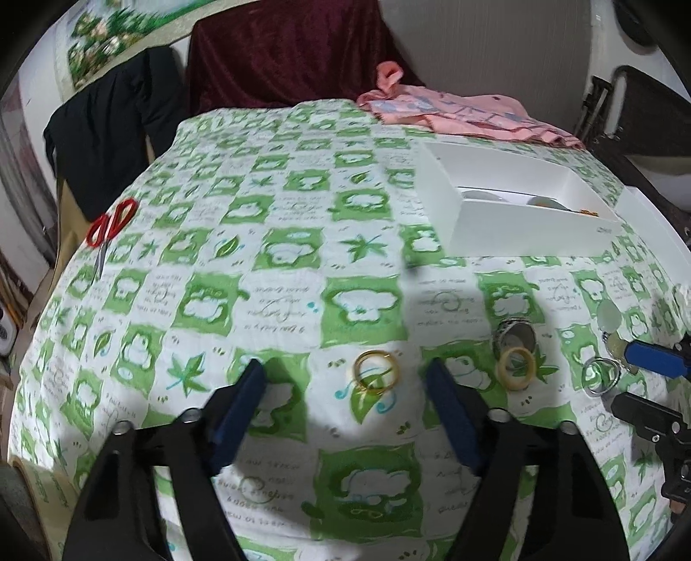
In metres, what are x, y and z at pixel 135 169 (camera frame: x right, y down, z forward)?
(-0.615, -0.361, 0.525)

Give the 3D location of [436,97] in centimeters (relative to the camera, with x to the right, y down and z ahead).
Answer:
(22.8, -50.2, 51.6)

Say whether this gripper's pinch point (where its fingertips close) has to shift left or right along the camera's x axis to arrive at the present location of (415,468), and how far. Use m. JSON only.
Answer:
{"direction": "right", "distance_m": 0.029}

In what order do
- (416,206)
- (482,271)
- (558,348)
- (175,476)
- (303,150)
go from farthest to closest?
(303,150) > (416,206) > (482,271) > (558,348) > (175,476)

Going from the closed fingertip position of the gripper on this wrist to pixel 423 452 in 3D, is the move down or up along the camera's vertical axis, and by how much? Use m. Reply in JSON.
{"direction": "down", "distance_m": 0.033}

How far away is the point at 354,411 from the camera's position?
11.0cm

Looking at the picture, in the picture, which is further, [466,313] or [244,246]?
[244,246]

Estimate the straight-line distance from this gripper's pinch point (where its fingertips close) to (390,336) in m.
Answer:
0.026

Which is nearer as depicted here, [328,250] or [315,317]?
[315,317]

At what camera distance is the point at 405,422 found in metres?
0.106

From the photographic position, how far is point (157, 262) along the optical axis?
17.4 centimetres

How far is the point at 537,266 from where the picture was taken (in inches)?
6.34

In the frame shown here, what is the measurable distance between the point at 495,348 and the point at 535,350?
0.028m

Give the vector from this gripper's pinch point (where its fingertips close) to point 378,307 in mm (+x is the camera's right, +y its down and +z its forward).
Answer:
(17, -27, 13)

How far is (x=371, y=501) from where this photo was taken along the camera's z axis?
84mm

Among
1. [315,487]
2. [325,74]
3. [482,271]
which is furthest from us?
[325,74]

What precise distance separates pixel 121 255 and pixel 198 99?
1.612 feet

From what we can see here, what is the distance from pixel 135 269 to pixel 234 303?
117 mm

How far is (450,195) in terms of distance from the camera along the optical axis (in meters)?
0.147

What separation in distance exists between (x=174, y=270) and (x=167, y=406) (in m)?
0.102

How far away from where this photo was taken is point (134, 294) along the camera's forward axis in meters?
0.155

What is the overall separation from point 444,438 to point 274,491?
0.078 m

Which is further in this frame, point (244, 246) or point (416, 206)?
point (416, 206)

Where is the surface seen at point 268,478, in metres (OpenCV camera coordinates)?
(-0.034, 0.079, 0.091)

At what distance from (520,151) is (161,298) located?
480mm

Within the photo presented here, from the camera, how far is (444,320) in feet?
0.449

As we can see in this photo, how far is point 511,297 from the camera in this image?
145mm
